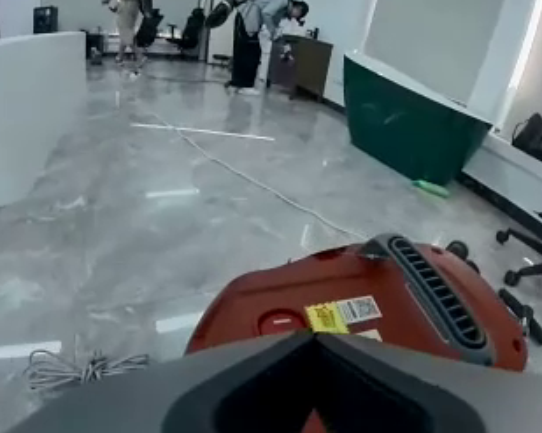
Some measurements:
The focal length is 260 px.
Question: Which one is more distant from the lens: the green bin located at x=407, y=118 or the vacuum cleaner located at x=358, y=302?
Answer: the green bin

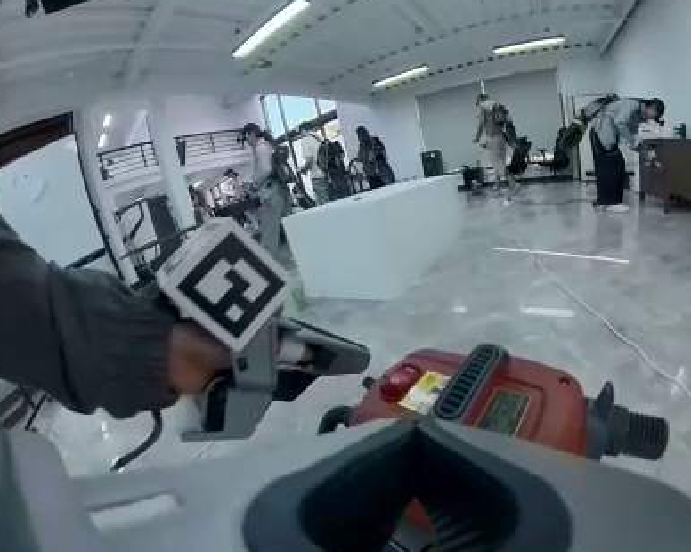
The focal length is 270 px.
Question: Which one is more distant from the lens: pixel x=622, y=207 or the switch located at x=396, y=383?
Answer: pixel x=622, y=207

